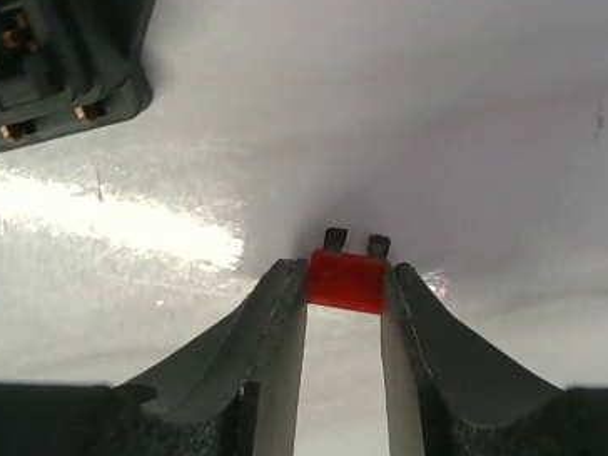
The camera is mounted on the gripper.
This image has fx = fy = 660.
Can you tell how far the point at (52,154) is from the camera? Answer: approx. 14.4 centimeters
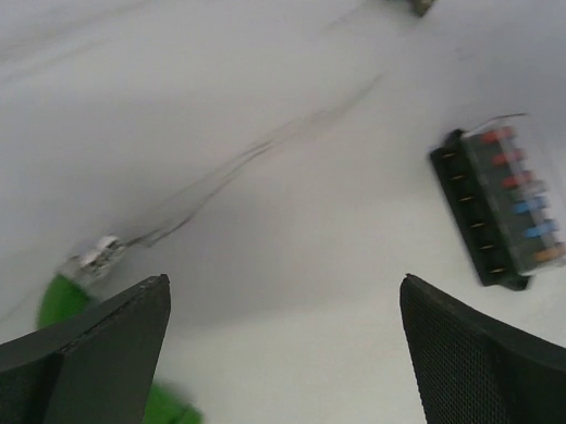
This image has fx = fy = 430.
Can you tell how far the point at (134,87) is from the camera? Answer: approx. 24.1 centimeters
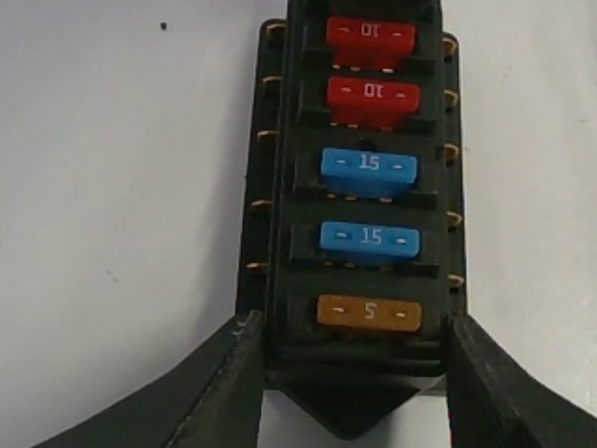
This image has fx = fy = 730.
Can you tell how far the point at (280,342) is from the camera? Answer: approx. 13.8 centimeters
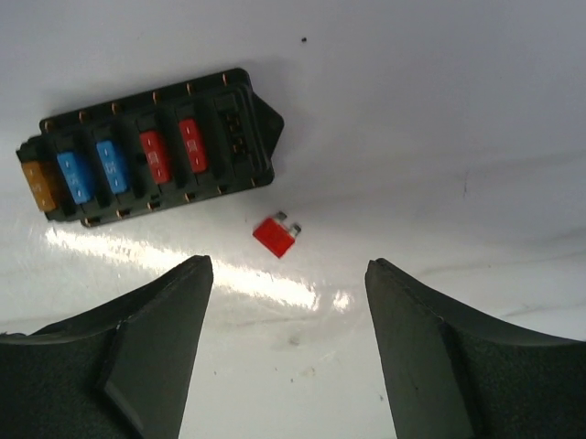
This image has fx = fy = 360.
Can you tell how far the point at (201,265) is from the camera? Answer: approx. 13.5 centimeters
